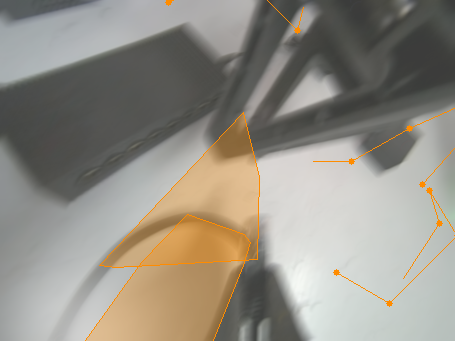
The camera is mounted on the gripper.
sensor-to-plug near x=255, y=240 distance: 9.5 centimetres
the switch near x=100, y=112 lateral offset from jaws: 9.4 centimetres left
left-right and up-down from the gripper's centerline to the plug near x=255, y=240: 0.2 centimetres right, 1.4 centimetres up
